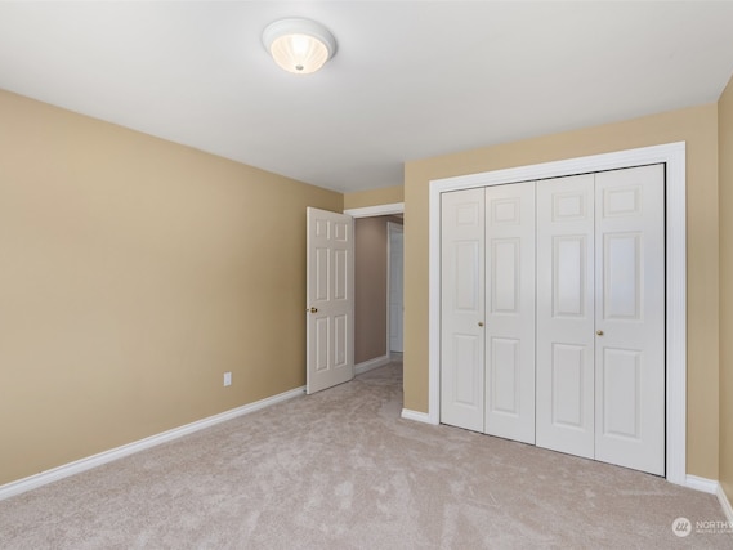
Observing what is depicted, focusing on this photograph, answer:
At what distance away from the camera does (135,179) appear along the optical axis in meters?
2.74

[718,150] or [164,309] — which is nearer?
[718,150]

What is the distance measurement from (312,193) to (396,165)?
3.93 ft

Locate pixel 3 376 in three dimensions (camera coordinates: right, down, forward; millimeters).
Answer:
(-2091, 585, 2105)

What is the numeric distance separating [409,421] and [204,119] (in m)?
2.91

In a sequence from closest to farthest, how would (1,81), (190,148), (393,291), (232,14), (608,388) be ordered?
(232,14)
(1,81)
(608,388)
(190,148)
(393,291)

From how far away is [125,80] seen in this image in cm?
203

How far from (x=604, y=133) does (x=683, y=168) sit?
0.52 metres

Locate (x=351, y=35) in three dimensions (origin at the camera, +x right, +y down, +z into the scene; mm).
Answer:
(-71, -1055, 1659)

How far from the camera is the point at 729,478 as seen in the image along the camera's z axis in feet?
6.77

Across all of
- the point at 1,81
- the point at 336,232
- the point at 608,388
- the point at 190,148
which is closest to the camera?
the point at 1,81

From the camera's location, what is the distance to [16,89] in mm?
2111

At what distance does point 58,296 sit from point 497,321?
311cm

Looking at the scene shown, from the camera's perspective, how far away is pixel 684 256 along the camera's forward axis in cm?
238

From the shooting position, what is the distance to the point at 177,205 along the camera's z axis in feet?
9.90

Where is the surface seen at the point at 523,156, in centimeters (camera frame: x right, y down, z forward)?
(121, -92, 296)

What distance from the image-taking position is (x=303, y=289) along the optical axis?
425 cm

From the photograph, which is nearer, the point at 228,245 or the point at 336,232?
the point at 228,245

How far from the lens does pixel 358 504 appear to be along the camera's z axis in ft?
6.91

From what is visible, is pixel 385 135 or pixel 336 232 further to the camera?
pixel 336 232

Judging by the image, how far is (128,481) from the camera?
2314mm

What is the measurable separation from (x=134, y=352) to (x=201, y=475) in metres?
1.03

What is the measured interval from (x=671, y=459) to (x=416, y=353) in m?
1.82
